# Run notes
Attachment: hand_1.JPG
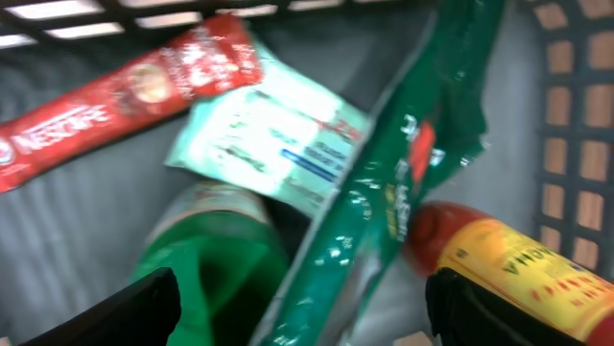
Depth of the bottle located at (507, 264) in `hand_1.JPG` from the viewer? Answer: The bottle located at (507, 264) in `hand_1.JPG` lies at roughly 15.3 centimetres from the camera.
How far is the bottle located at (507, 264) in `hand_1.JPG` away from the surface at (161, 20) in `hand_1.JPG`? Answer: The straight-line distance between the bottle located at (507, 264) in `hand_1.JPG` and the surface at (161, 20) in `hand_1.JPG` is 20.1 centimetres.
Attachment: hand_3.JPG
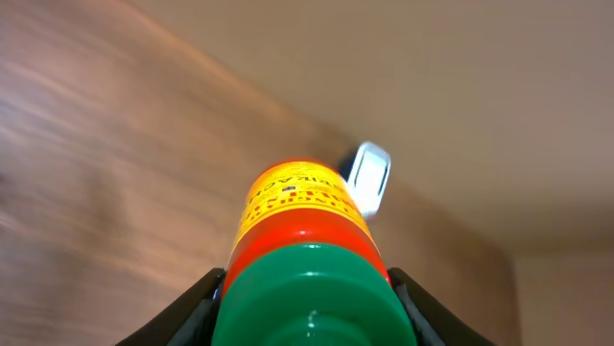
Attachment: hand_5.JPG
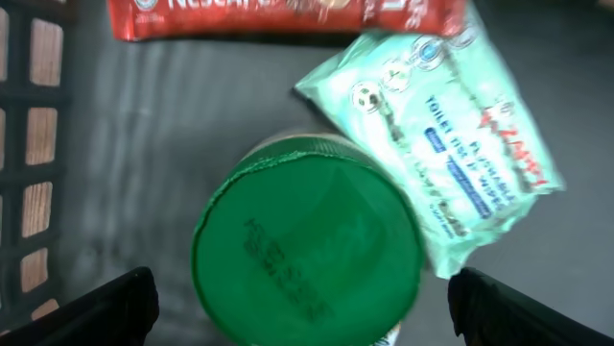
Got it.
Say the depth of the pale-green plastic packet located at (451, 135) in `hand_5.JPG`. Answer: Along the camera's viewing axis, the pale-green plastic packet located at (451, 135) in `hand_5.JPG` is 13.5 centimetres out.
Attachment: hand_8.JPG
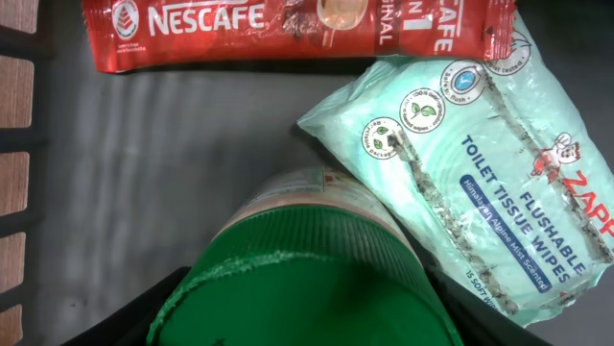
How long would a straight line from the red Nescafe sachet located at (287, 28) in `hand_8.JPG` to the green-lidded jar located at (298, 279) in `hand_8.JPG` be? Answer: The segment joining the red Nescafe sachet located at (287, 28) in `hand_8.JPG` and the green-lidded jar located at (298, 279) in `hand_8.JPG` has a length of 8.2 centimetres.
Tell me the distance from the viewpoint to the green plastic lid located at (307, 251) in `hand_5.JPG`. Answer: In camera coordinates, the green plastic lid located at (307, 251) in `hand_5.JPG` has a depth of 8.5 centimetres.
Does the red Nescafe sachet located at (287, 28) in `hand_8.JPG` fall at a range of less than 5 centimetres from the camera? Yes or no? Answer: No.
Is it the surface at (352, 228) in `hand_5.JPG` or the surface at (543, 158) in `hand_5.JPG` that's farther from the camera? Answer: When the surface at (352, 228) in `hand_5.JPG` and the surface at (543, 158) in `hand_5.JPG` are compared by camera distance, the farther is the surface at (543, 158) in `hand_5.JPG`.
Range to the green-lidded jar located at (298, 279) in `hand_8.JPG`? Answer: The camera is separated from the green-lidded jar located at (298, 279) in `hand_8.JPG` by 5.5 centimetres.
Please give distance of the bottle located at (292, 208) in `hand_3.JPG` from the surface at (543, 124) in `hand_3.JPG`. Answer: The real-world distance between the bottle located at (292, 208) in `hand_3.JPG` and the surface at (543, 124) in `hand_3.JPG` is approximately 60.0 centimetres.
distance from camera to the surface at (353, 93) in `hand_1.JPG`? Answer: The surface at (353, 93) in `hand_1.JPG` sits 19.8 centimetres from the camera.
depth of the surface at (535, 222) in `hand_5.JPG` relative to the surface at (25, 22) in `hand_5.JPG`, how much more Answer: The extra depth of the surface at (535, 222) in `hand_5.JPG` over the surface at (25, 22) in `hand_5.JPG` is 6.0 centimetres.
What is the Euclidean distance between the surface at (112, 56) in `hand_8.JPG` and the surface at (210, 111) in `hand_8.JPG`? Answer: The surface at (210, 111) in `hand_8.JPG` lies at a distance from the surface at (112, 56) in `hand_8.JPG` of about 4.4 centimetres.
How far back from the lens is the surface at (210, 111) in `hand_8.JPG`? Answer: Relative to the camera, the surface at (210, 111) in `hand_8.JPG` sits at a depth of 13.5 centimetres.
